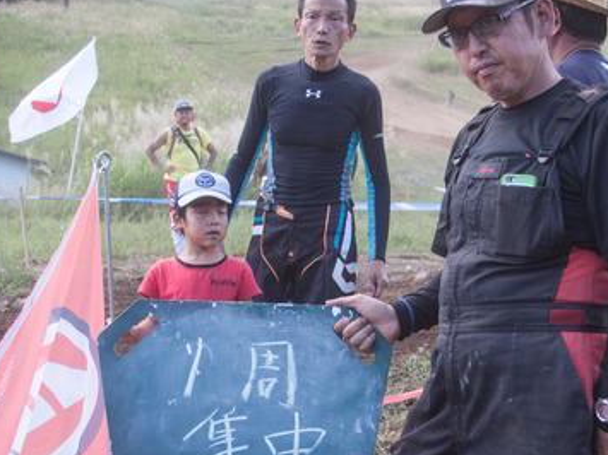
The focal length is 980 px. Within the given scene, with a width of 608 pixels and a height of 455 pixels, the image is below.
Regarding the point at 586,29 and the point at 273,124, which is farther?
the point at 273,124

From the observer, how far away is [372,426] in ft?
10.1

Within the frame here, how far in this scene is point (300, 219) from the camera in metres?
4.56

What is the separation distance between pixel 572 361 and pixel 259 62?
42457 mm

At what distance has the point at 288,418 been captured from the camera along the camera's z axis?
3143mm

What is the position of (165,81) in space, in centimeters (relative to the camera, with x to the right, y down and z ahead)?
(-546, -576, 3900)

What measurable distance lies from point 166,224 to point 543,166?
14742 mm

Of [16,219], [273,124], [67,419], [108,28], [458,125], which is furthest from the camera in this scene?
[108,28]

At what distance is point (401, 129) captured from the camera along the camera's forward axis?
35.5 metres

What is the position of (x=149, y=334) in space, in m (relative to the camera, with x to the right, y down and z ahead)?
(-0.50, 0.35, 3.18)

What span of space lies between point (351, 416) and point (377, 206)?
1.83 metres

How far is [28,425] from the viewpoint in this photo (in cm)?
259

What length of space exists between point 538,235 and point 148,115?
104 feet

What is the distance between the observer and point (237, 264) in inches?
169

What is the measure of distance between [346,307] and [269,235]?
1701mm

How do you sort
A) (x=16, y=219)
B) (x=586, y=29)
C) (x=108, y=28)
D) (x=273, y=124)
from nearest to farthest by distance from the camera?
(x=586, y=29) < (x=273, y=124) < (x=16, y=219) < (x=108, y=28)

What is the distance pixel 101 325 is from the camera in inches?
136

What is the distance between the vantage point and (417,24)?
55.3 m

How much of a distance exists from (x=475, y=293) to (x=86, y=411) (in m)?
1.28

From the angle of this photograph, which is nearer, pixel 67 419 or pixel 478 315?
pixel 478 315

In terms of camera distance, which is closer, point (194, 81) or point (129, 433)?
point (129, 433)

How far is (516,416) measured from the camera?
2.29m

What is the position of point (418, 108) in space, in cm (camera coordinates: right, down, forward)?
(464, -480, 3955)
